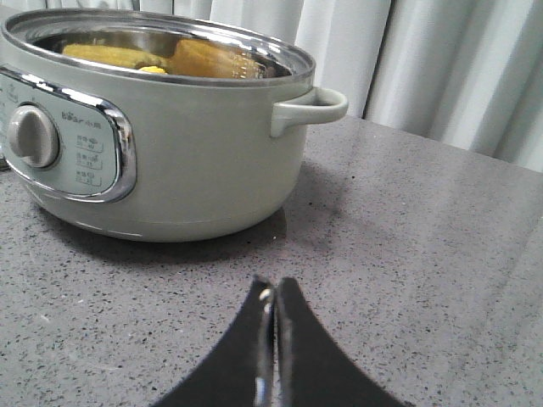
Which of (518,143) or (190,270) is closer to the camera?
(190,270)

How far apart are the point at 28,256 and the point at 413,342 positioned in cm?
26.6

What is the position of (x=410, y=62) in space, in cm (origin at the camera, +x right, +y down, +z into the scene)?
(20.5, -20.1, 63.4)

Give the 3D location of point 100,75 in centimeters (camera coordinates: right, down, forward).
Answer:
(-10.1, -6.9, 24.3)

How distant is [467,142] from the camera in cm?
64.6

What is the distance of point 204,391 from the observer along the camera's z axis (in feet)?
0.219

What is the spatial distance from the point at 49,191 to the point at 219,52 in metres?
0.230

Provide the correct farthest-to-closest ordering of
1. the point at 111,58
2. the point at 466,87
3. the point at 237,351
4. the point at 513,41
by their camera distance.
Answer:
the point at 466,87 → the point at 513,41 → the point at 111,58 → the point at 237,351

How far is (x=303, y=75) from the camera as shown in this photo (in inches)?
11.94

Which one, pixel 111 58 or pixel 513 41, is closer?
pixel 111 58

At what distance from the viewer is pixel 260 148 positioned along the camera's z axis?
0.289 meters

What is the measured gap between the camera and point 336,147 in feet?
1.855

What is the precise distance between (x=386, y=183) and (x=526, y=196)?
187mm

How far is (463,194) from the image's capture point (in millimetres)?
498

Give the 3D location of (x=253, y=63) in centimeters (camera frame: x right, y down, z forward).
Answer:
(-2.2, -13.2, 41.8)

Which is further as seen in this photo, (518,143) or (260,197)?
(518,143)

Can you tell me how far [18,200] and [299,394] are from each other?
13.89 inches

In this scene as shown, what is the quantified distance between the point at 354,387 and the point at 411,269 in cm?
30.1

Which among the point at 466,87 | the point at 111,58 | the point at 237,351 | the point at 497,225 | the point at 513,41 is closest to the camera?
the point at 237,351

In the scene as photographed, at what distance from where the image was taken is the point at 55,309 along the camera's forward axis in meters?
0.252

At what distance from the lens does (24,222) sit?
31.9 cm

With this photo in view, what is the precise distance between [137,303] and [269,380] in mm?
204

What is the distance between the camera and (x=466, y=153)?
2.049 feet
